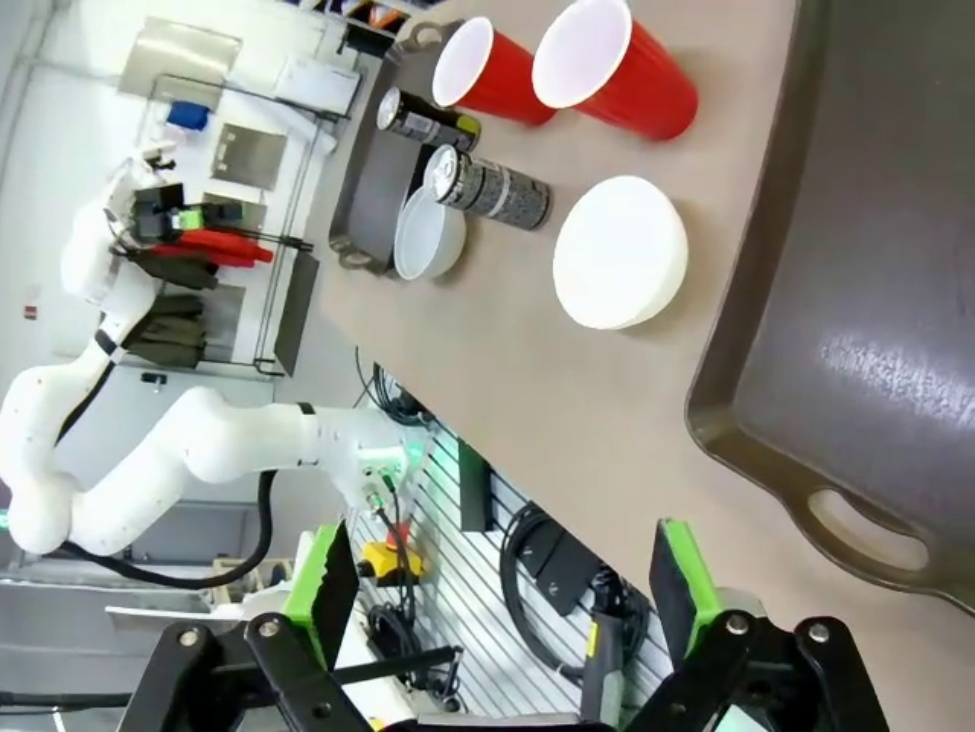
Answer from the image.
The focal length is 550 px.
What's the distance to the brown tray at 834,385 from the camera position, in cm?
It's about 28.7 cm away.
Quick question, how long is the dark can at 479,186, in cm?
Around 12.1 cm long.
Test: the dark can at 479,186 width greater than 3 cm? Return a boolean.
True
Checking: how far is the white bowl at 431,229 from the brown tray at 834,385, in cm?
Around 47.2 cm, point to point.
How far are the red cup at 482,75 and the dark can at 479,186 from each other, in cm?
Around 10.6 cm.
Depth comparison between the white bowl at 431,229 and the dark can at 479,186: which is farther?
The white bowl is more distant.
